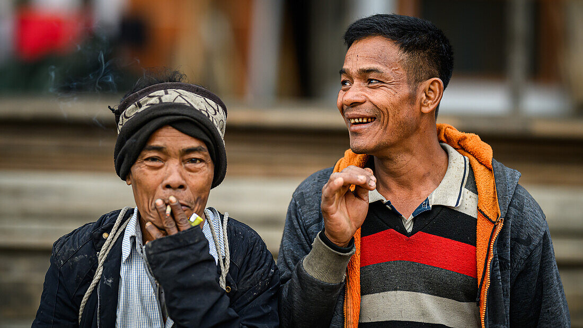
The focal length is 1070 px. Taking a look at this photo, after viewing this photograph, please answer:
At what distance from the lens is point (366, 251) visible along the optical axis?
4.67 m

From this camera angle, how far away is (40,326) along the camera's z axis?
12.5 feet

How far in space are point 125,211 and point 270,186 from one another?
16.4 feet

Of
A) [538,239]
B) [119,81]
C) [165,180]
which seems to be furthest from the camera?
[119,81]

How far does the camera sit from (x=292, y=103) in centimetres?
974

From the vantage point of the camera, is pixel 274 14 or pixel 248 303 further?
pixel 274 14

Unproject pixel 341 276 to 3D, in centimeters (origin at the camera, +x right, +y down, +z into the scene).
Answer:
(19, 44, 421)

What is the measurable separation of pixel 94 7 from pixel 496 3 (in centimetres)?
361

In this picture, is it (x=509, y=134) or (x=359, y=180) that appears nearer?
(x=359, y=180)

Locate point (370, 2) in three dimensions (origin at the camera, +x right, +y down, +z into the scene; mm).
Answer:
(663, -1357, 9031)

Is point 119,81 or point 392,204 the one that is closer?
point 392,204

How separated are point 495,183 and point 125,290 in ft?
5.66

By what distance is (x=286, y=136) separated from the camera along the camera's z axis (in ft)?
31.1

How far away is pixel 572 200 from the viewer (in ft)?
29.8

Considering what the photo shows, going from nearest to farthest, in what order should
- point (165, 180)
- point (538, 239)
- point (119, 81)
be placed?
point (165, 180) < point (538, 239) < point (119, 81)

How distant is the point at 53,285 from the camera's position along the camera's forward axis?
3920mm

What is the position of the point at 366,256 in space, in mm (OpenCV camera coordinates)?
(325, 402, 4652)

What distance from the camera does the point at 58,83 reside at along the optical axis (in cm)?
937

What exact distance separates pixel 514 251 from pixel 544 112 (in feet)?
17.7

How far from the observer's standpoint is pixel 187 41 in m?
9.77

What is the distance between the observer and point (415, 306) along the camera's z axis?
444 cm

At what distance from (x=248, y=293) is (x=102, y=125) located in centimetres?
541

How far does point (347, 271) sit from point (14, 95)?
18.9 ft
